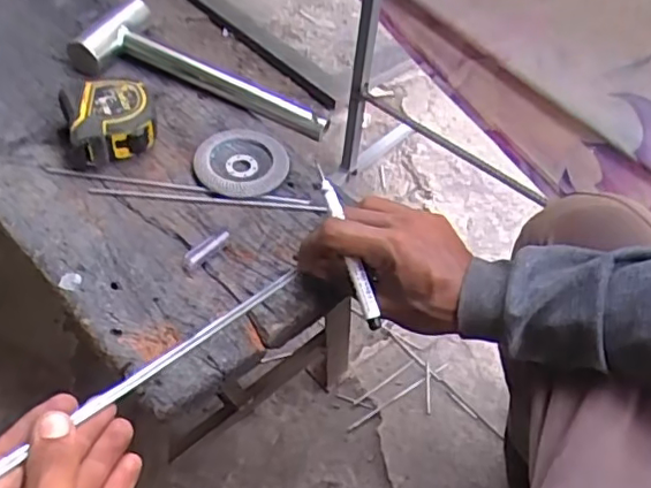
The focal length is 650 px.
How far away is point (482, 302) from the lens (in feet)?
1.44

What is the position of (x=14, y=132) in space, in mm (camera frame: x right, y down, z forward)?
(-278, -99, 574)

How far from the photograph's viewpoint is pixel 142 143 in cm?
55.8

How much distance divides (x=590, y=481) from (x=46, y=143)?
1.640 feet

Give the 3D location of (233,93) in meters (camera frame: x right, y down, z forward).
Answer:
(-0.090, -0.147, 0.630)

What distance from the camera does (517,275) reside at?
43.3cm

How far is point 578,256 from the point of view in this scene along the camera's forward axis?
44.3cm

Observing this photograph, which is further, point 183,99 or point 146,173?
point 183,99

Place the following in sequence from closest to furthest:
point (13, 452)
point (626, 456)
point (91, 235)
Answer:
1. point (13, 452)
2. point (626, 456)
3. point (91, 235)

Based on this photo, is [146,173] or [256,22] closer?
[146,173]

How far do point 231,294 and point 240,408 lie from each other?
0.25 meters

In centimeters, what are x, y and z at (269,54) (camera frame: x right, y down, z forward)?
(-11.1, -37.3, 127.2)

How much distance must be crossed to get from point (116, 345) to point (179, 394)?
60 millimetres

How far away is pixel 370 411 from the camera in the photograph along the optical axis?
2.892 ft

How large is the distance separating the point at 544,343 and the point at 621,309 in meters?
0.05

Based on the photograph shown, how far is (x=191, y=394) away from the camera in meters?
0.45

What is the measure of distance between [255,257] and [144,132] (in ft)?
0.48

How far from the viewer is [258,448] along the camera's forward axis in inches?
32.69

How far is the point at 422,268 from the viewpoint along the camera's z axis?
0.44 m

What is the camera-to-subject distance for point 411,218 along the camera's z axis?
0.47 meters

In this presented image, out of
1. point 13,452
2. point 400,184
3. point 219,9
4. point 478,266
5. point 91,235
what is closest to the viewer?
point 13,452

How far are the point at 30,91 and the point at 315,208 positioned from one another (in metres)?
0.30
